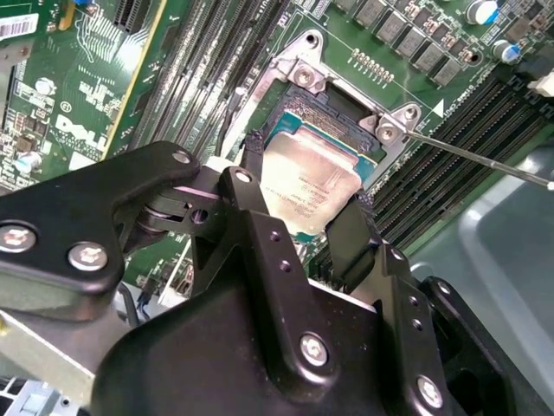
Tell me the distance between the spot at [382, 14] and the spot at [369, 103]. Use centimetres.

Somewhere around 3.4 cm.

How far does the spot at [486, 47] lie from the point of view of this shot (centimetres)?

The spot at [486, 47] sits about 14.1 cm away.

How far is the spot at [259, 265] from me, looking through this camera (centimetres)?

Looks like 7.5 cm.

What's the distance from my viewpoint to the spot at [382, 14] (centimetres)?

I'd estimate 13.4 cm.

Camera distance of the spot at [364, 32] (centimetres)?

14.0 cm, roughly.

